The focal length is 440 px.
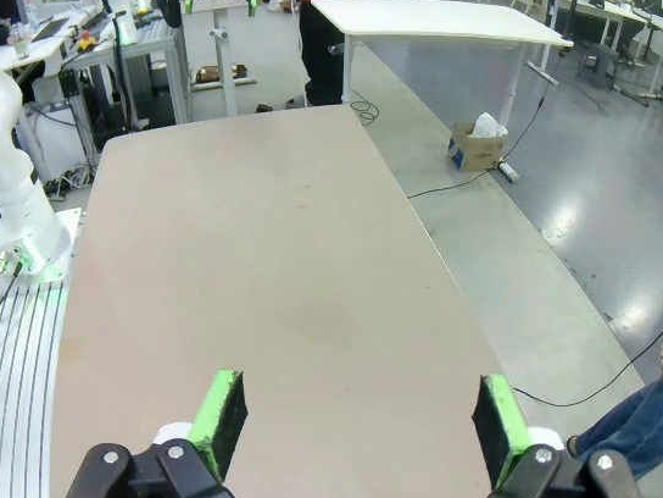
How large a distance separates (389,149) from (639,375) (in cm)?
189.6

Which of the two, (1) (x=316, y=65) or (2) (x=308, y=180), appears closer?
(2) (x=308, y=180)

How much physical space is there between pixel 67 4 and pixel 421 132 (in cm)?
264.3

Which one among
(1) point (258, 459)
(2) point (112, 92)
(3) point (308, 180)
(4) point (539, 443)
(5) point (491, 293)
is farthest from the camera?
(2) point (112, 92)

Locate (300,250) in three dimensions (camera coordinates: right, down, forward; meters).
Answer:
(-0.050, 0.003, 0.700)

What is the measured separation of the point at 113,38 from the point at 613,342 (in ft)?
9.399

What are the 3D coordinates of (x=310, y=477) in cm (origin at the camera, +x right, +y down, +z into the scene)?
(-2.4, 25.6, 44.6)

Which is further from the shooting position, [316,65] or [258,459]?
[316,65]

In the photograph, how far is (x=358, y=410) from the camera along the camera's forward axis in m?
0.509

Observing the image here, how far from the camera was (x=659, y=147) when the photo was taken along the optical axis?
3.082m

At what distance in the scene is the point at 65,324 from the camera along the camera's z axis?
0.578 meters

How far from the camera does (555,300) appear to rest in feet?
6.010

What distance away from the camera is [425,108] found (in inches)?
121.68

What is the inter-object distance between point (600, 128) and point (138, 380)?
3.852 m

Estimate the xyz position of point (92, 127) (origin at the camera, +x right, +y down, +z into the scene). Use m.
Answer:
(-1.447, -0.735, 2.310)

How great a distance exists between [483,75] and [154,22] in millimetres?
2842

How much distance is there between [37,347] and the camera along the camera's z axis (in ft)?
2.290

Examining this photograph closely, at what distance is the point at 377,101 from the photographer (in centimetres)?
313.1

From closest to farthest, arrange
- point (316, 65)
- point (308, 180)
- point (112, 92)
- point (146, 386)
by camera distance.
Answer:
point (146, 386) < point (308, 180) < point (316, 65) < point (112, 92)

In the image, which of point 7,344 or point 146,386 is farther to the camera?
point 7,344

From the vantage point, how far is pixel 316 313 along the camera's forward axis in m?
0.614

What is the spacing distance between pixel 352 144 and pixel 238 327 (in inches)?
20.11

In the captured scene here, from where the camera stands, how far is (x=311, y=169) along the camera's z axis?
86.6cm
